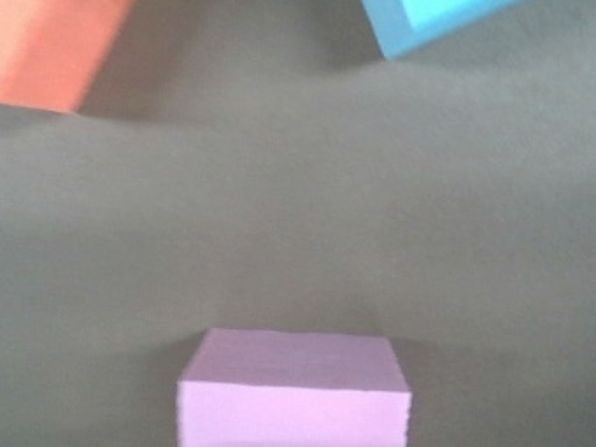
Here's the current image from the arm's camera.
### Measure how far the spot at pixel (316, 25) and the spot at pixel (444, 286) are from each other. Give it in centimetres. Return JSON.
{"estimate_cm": 9.8}

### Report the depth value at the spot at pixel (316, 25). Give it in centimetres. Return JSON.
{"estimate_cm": 22.9}

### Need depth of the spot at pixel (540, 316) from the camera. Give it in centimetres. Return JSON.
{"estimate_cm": 23.7}

